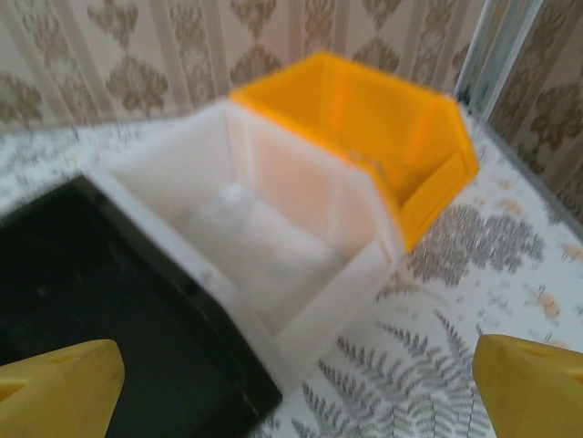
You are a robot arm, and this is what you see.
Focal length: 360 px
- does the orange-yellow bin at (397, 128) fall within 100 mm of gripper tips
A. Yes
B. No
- B
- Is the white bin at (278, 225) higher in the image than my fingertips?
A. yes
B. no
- A
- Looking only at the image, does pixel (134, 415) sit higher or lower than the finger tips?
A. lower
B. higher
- A
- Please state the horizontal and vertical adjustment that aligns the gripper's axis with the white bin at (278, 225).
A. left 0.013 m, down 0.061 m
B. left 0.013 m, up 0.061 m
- A
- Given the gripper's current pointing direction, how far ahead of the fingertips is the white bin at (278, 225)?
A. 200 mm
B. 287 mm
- A
